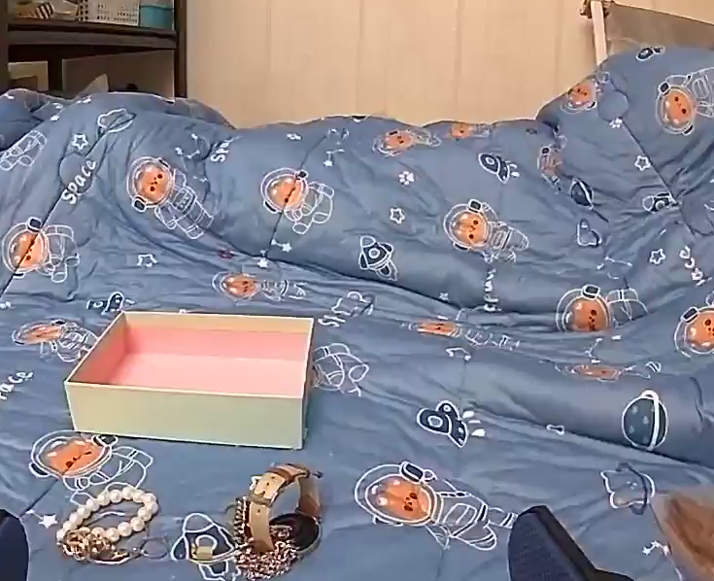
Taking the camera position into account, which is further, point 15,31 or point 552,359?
point 15,31

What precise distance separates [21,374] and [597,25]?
134.9 cm

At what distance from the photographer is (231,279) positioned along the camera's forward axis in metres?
0.781

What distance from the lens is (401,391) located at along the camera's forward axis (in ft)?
1.800

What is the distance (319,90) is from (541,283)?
42.32 inches

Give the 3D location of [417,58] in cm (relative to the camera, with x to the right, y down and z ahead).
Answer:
(17.5, -61.8, 151.5)

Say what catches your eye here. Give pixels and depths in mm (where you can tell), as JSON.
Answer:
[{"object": "gold charm", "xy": [111, 520], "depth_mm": 361}, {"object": "beige-strapped wristwatch", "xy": [281, 495]}, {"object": "silvery chain", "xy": [261, 559]}]

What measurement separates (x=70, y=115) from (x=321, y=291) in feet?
1.452

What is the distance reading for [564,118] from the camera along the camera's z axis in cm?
89.4

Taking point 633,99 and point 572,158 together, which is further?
point 572,158

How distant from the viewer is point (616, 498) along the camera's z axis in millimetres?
418

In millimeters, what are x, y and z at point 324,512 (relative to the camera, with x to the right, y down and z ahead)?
(-20, 154, 396)

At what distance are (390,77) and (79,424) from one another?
1330 millimetres

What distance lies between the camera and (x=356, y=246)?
791mm

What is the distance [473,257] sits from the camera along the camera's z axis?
2.579ft

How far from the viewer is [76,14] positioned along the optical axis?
3.792 feet

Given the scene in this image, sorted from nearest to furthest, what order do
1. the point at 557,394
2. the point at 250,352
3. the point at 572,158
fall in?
the point at 557,394, the point at 250,352, the point at 572,158

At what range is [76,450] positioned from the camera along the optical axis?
16.98 inches
